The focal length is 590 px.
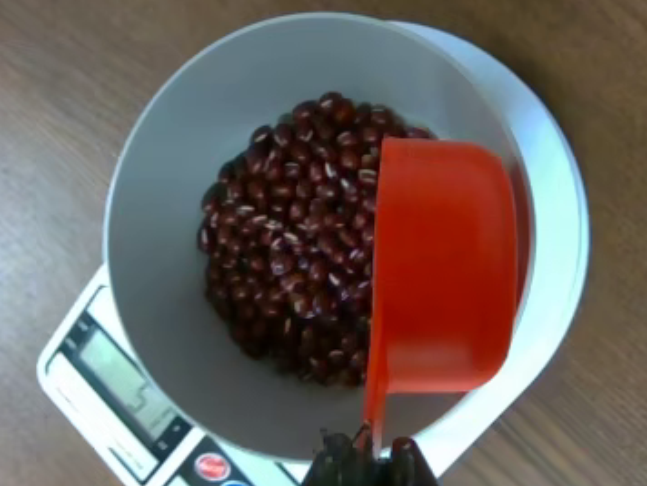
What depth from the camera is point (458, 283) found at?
11.4cm

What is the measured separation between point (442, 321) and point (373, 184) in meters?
0.078

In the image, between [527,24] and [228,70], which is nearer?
[228,70]

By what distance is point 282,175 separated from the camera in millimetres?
194

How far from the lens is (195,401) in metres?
0.169

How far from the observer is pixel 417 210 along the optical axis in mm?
118

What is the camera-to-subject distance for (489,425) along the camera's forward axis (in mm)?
203

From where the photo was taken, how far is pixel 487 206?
0.387ft

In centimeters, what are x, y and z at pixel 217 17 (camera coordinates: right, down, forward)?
(-4.6, -9.9, 26.6)

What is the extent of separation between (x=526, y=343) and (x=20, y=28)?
0.274m

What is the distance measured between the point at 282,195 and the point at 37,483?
195mm

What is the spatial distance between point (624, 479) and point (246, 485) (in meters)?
0.142

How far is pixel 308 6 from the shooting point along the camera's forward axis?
0.831ft

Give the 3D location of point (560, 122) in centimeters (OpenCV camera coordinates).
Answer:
(9.1, -4.6, 21.9)

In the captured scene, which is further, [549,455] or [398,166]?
[549,455]

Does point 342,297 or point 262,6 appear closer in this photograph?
point 342,297

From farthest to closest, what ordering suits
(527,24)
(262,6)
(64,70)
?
(64,70)
(262,6)
(527,24)

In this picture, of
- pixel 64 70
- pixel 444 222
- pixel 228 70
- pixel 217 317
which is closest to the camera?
pixel 444 222

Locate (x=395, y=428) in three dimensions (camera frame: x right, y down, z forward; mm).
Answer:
(19, 48, 150)

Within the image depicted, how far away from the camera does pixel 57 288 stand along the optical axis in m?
0.284

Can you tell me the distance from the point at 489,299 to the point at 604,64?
0.486ft

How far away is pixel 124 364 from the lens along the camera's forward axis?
249mm

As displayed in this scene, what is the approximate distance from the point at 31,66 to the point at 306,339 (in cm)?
20.4
